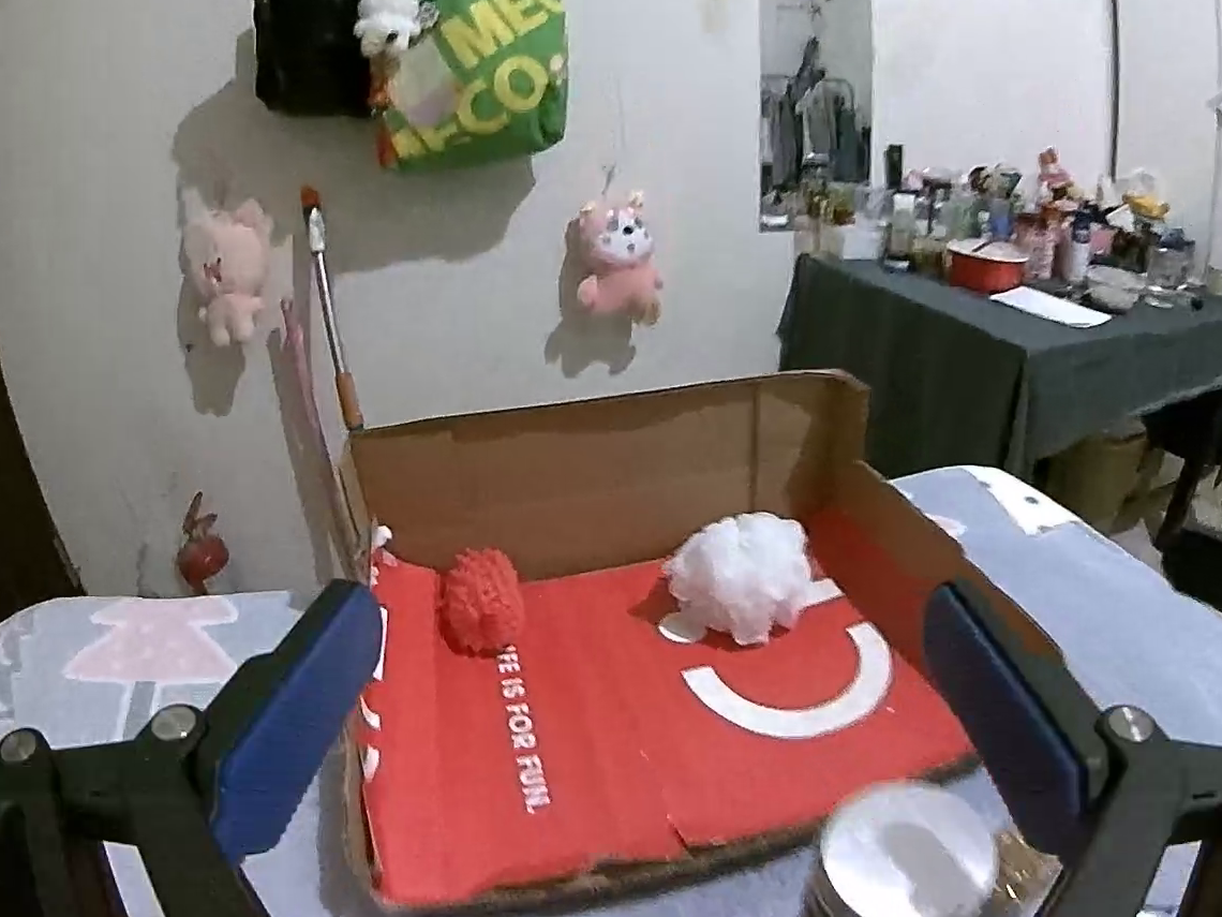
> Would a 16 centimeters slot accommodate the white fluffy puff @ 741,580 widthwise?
yes
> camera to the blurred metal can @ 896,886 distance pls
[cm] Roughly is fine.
14
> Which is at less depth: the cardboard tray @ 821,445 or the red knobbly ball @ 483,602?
red knobbly ball
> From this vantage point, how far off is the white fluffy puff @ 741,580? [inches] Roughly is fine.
15
